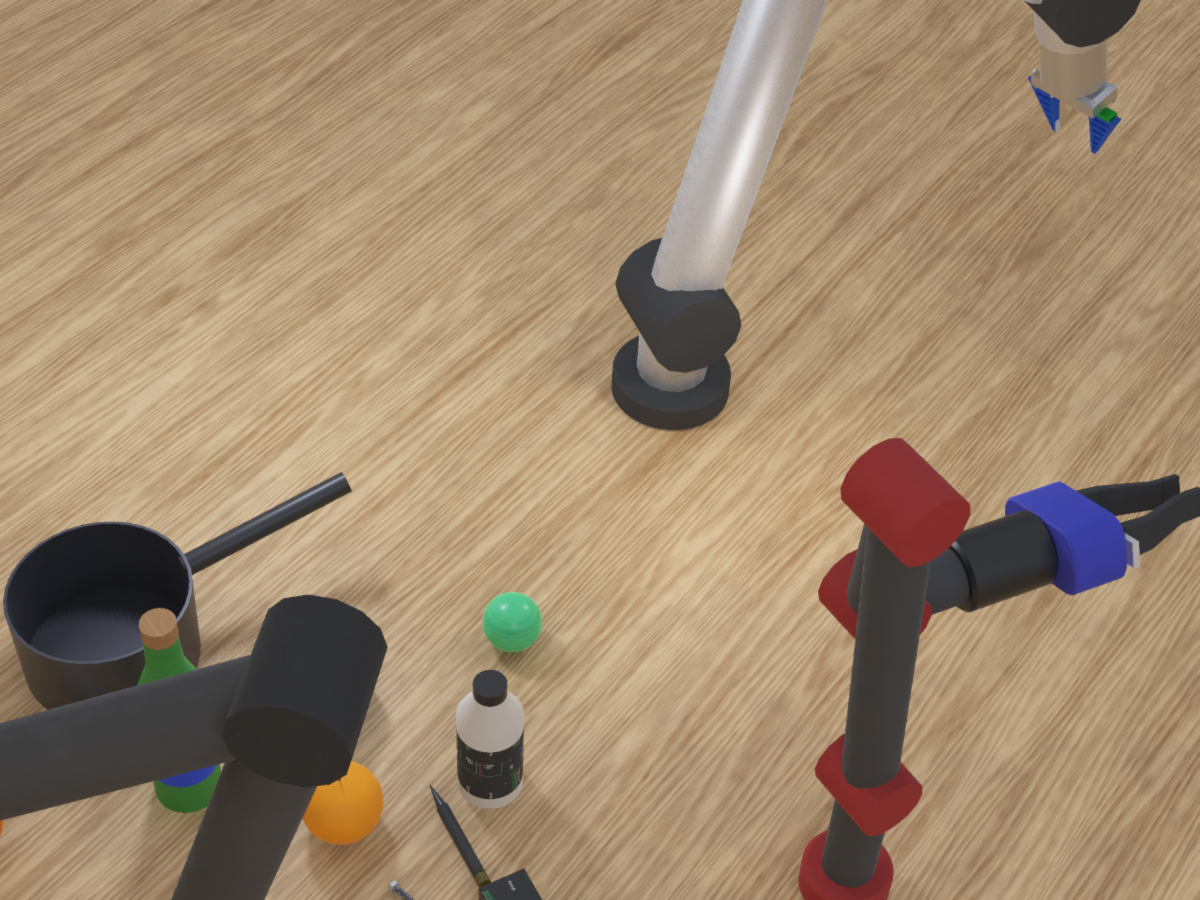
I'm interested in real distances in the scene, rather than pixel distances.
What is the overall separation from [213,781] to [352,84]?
1.091 meters

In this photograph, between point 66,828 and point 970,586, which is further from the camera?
point 66,828

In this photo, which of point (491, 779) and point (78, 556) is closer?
point (491, 779)

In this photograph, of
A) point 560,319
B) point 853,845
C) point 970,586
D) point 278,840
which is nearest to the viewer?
point 278,840

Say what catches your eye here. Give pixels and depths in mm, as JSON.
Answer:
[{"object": "pot", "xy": [109, 593], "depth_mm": 1903}, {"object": "ball", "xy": [512, 622], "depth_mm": 1838}]

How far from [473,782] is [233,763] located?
0.574 m

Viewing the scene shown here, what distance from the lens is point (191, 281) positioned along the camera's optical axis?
223.2 centimetres

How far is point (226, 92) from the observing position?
248.6 centimetres

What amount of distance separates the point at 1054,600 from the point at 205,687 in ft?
3.505

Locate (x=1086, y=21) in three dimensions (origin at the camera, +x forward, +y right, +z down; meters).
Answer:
(1.899, 0.473, -0.417)

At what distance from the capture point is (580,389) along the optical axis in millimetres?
2134

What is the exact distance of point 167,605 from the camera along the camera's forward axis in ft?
6.220

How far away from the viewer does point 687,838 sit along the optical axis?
1.740 meters

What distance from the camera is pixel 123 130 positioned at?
2.423 m

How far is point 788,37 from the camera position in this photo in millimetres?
1803

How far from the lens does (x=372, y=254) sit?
2278 mm

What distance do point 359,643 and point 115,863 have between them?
26.82 inches

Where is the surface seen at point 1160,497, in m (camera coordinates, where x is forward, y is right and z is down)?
(1.598, 0.459, 0.039)
